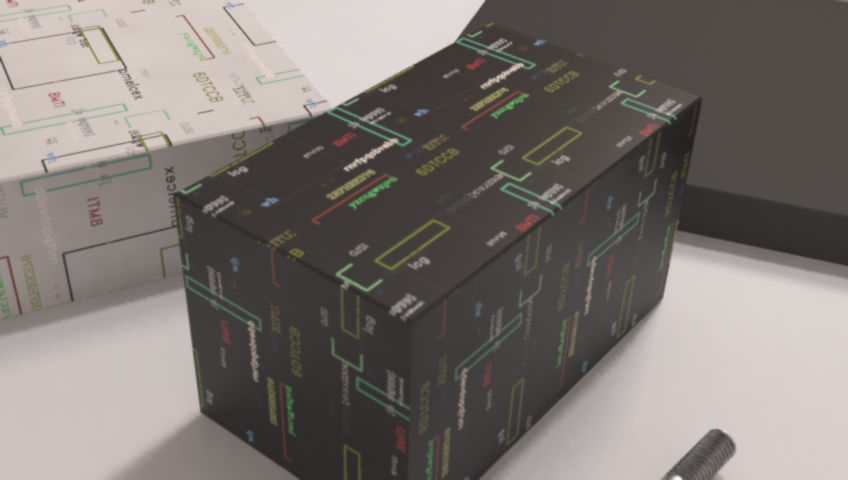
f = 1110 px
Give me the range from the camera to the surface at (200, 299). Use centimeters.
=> About 30.8 centimeters
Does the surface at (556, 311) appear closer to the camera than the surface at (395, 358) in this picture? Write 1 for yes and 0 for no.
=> 0
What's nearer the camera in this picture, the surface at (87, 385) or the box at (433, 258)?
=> The box at (433, 258)
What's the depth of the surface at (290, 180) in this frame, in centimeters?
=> About 29.8 centimeters
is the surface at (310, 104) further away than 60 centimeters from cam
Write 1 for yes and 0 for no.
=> 0
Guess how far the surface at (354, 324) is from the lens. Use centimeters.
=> About 26.6 centimeters
